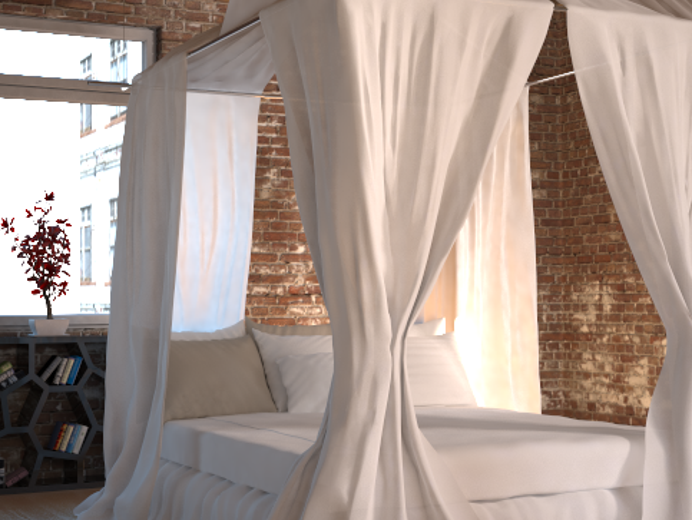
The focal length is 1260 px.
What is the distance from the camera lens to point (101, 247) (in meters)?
7.47

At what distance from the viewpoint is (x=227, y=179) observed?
251 inches

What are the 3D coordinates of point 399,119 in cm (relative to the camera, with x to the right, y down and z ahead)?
(18, -48, 431)

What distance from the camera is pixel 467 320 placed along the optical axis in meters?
6.83

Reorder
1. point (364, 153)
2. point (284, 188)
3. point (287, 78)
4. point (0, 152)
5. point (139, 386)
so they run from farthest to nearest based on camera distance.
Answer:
point (284, 188) > point (0, 152) > point (139, 386) > point (287, 78) > point (364, 153)

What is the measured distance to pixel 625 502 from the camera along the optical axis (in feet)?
15.7

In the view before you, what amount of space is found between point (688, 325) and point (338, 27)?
5.94ft

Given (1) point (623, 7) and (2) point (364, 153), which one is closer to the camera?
(2) point (364, 153)

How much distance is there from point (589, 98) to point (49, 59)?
3.81 m

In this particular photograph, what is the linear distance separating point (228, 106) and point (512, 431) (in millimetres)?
2344

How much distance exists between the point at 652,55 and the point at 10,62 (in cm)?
399

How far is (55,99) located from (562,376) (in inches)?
156

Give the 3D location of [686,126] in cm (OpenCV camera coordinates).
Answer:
(132, -51, 489)

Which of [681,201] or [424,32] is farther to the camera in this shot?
[681,201]

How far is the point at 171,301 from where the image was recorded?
5.43 meters

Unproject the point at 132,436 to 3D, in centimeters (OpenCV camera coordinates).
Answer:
(-97, 81, 579)

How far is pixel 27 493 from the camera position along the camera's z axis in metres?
6.83

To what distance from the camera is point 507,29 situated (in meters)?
4.48

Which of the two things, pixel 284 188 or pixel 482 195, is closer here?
pixel 482 195

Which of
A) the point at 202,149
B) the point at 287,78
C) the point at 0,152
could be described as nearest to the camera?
the point at 287,78

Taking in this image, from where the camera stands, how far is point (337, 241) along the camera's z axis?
166 inches

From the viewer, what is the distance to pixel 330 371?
6089mm

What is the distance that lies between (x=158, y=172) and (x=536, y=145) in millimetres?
3798
